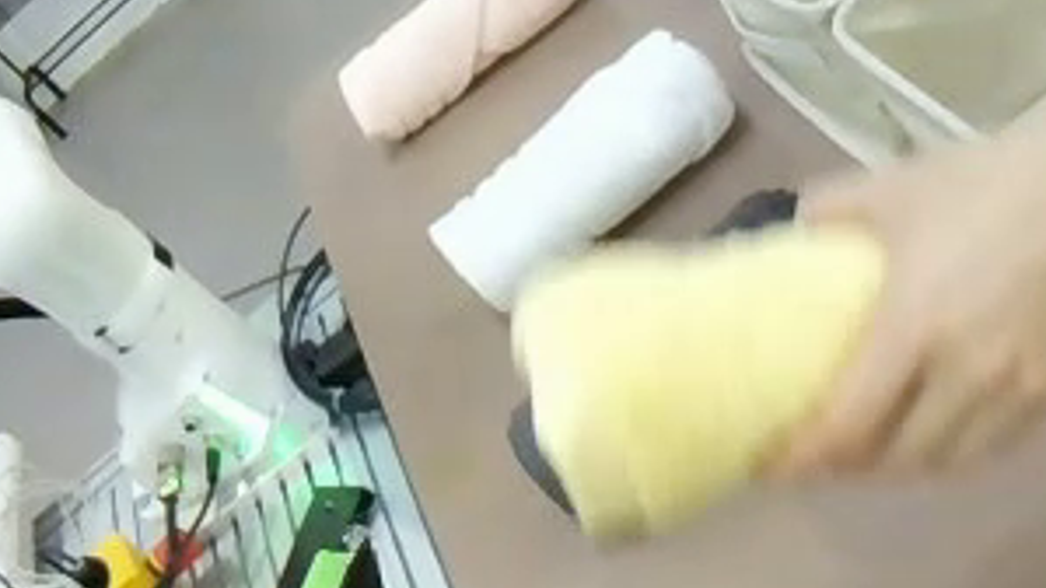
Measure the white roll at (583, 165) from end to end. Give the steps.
Actual size ≈ 21.0 cm
Opposite edges: (454, 270), (711, 64)
Size in the image = √((711 - 454)² + (270 - 64)²) = 329 px
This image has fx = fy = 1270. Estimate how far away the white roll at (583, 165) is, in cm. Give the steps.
Distance = focal length · actual size / size in the image = 1270 · 21.0 / 329 = 81.1 cm
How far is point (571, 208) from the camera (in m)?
0.80
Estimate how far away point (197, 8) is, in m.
4.12
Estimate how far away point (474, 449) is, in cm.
78.0
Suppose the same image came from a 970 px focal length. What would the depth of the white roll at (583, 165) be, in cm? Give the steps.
Distance = focal length · actual size / size in the image = 970 · 21.0 / 329 = 61.9 cm
